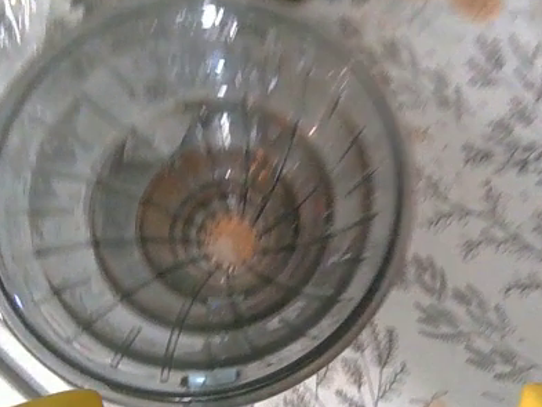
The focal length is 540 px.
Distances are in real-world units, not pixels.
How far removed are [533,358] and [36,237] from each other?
245 mm

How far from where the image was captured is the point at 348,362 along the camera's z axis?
0.274m

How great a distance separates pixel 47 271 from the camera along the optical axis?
0.140m

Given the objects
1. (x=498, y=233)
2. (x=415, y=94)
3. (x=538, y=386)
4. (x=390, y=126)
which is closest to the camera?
(x=538, y=386)

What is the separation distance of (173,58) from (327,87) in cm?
4.5

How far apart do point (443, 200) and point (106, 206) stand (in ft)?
0.632

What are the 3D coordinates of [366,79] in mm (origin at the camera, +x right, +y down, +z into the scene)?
(24, -31, 135)

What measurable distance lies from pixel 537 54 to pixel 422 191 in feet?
0.367

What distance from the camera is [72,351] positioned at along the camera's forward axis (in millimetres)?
126

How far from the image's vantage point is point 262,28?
146 mm

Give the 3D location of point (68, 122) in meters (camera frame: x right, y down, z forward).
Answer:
(-0.055, -0.022, 0.149)

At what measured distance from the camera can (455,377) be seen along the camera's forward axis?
27.0 cm

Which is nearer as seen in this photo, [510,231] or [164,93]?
[164,93]

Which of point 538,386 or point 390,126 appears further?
point 390,126

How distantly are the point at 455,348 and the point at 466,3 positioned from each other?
204 mm

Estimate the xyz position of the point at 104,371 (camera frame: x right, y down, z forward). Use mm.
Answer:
(-37, 38, 123)

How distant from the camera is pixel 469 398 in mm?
267

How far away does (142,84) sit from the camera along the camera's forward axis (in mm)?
157

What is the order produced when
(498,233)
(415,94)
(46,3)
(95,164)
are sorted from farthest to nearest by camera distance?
(46,3) > (415,94) > (498,233) > (95,164)

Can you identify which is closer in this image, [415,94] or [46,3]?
[415,94]

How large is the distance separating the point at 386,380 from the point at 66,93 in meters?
0.207

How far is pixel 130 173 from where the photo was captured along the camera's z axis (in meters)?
0.170

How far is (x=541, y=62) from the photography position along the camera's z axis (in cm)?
30.9
